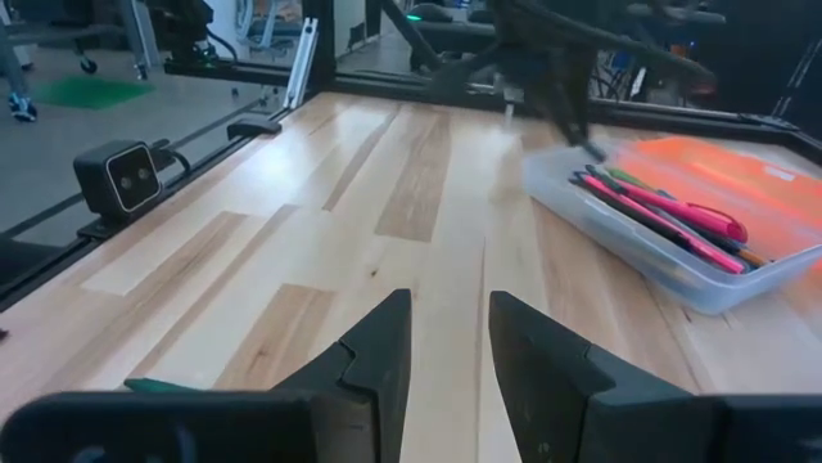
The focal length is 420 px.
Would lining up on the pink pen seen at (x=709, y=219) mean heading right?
yes
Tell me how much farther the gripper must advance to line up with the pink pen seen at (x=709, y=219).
21.9 cm
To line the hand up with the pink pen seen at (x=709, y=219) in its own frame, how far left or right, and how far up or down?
22.6 cm right, 4.9 cm down
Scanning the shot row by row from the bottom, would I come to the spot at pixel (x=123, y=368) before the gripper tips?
yes
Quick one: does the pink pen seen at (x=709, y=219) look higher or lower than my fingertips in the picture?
higher
